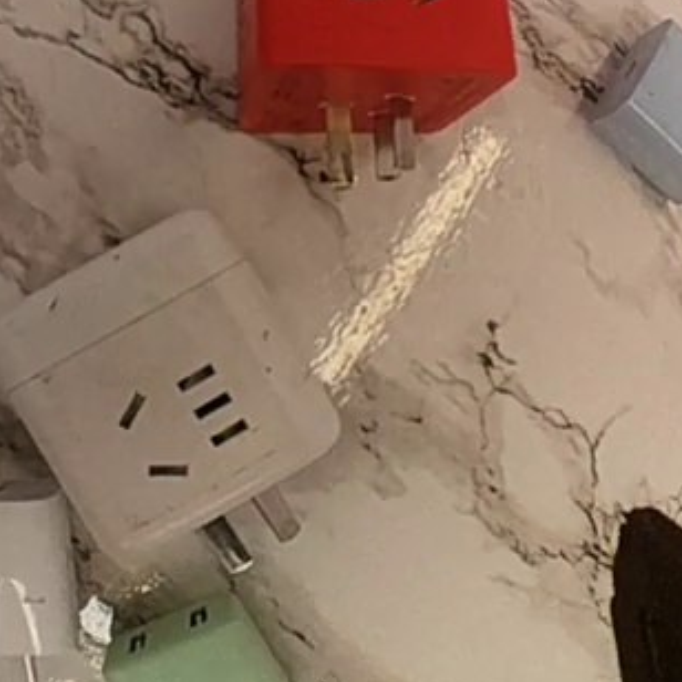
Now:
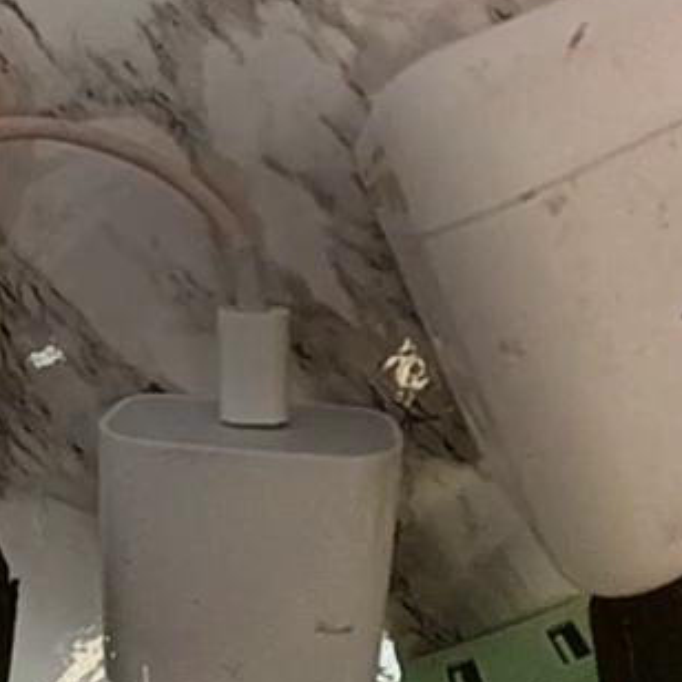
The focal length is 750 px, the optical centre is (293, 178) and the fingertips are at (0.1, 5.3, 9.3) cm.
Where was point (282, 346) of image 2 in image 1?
out of view
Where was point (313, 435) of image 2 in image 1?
[11, 492]
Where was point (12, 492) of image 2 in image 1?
out of view
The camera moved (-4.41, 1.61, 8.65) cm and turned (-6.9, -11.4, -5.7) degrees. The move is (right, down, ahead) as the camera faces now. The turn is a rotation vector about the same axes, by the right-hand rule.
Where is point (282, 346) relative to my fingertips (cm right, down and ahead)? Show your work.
Same point in image 1: out of view, so can't triangulate
Estimated depth ~ 10.3 cm
Right of the camera = (x - centre x) * depth / focal length = (282 - 293) * 10.3 / 750 = -0.2 cm
Down from the camera = (y - centre y) * depth / focal length = (346 - 178) * 10.3 / 750 = 2.3 cm
Offset = (right, down, depth) - fingertips = (-0.2, 2.3, 10.3) - (0.1, 5.3, 9.3) = (-0.3, -3.0, 1.0) cm
Between the fingers? no
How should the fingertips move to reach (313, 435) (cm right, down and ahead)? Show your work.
Same point in image 1: (11, 492)
Lens distortion: too large to triangulate
Estimated depth ~ 9.9 cm
Right of the camera = (x - centre x) * depth / focal length = (313 - 293) * 9.9 / 750 = 0.3 cm
Down from the camera = (y - centre y) * depth / focal length = (435 - 178) * 9.9 / 750 = 3.4 cm
Offset = (right, down, depth) - fingertips = (0.3, 3.4, 9.9) - (0.1, 5.3, 9.3) = (0.2, -1.9, 0.6) cm
Between the fingers? maybe
